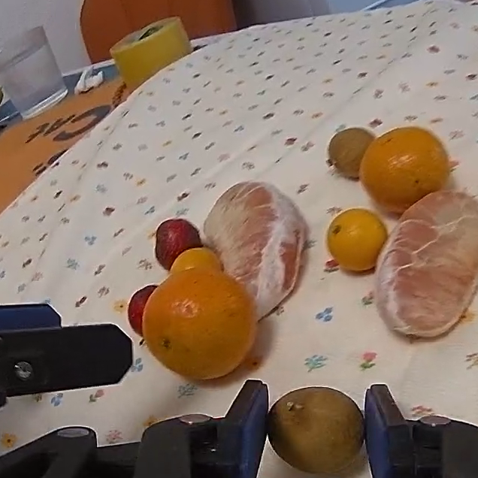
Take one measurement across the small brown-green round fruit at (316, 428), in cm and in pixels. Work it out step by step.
Real span ≈ 2.2 cm
Opposite edges: (316, 386), (316, 475)
Apparent span = 475 − 386 = 89 px
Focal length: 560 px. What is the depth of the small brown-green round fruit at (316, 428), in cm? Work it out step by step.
Depth = focal length × real span / apparent span = 560 × 2.2 / 89 = 13.8 cm
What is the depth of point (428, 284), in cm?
19.8
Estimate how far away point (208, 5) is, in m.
0.994
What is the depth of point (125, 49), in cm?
51.2
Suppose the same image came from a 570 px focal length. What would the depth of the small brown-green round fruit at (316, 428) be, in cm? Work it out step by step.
Depth = focal length × real span / apparent span = 570 × 2.2 / 89 = 14.1 cm
